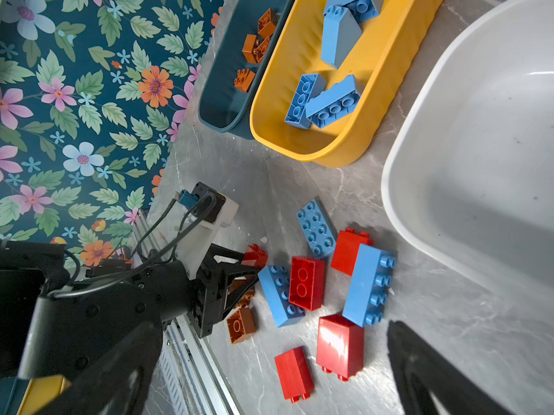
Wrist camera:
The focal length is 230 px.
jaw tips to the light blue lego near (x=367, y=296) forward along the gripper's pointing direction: 0.083 m
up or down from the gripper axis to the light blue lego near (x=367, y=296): down
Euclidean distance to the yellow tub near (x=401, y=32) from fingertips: 0.237 m
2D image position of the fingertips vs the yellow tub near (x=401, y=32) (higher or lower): lower
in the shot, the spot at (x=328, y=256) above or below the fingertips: above
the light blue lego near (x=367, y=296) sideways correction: 0.086 m right
